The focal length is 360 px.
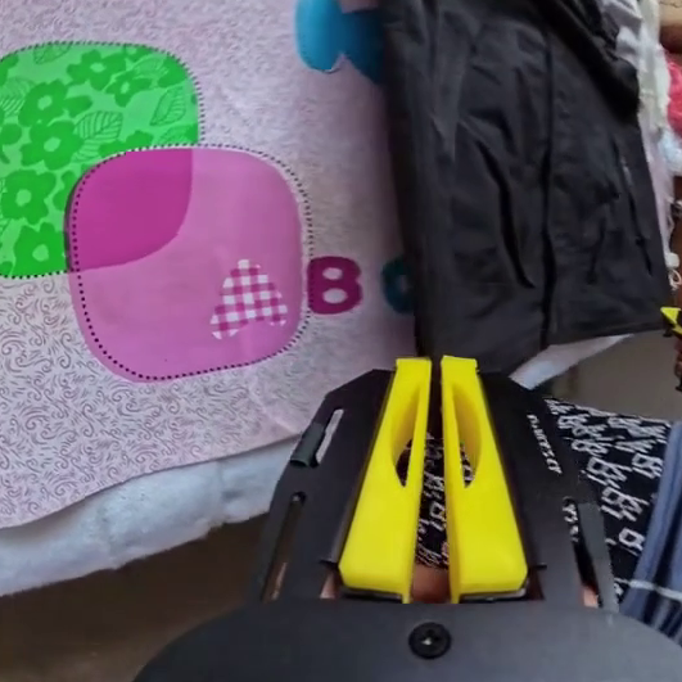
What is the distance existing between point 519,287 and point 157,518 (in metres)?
0.37

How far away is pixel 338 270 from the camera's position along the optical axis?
0.24 m

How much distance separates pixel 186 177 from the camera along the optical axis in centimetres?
18.0

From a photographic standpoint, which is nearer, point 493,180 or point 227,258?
point 227,258

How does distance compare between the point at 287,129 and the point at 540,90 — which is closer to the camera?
the point at 287,129

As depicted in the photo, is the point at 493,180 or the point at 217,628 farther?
the point at 493,180

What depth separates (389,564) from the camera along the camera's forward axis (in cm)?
6.0

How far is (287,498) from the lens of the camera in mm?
77

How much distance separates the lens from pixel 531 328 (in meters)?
0.35

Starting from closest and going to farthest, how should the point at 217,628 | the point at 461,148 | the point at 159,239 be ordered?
the point at 217,628 < the point at 159,239 < the point at 461,148

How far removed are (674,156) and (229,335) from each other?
123.1 centimetres

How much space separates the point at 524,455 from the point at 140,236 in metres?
0.20

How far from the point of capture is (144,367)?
18.4cm

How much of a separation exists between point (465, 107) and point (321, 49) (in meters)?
0.13

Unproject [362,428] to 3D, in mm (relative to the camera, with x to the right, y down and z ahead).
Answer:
(5, 22, 92)

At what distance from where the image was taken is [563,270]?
366 mm

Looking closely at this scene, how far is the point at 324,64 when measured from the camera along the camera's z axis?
0.21m

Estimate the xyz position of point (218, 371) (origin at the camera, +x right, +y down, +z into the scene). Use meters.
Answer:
(-0.070, 0.017, 0.204)

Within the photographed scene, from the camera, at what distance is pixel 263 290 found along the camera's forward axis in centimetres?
21.1

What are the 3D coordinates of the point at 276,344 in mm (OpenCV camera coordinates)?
(-39, 2, 220)

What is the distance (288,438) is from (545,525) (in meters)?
0.19

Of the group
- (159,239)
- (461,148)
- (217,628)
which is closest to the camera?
(217,628)
